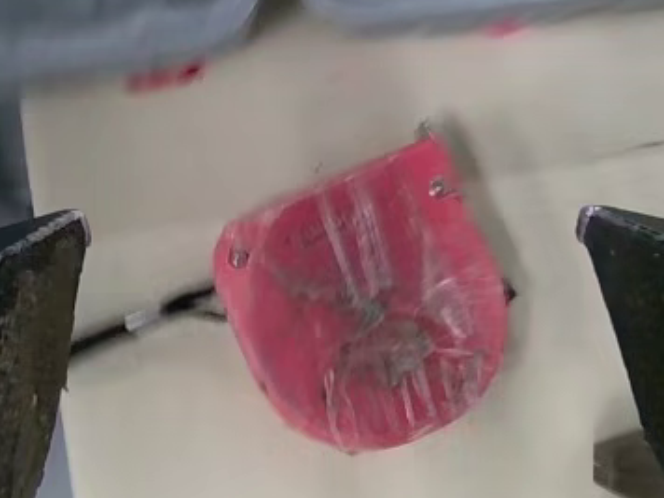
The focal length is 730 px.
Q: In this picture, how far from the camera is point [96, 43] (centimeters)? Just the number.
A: 15.2
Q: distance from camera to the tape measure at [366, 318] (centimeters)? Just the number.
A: 14.8
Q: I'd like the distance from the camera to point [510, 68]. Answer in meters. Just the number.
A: 0.172
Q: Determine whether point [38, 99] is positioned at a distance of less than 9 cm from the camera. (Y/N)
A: N
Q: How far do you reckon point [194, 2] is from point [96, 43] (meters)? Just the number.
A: 0.024
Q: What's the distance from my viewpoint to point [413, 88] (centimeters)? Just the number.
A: 17.0
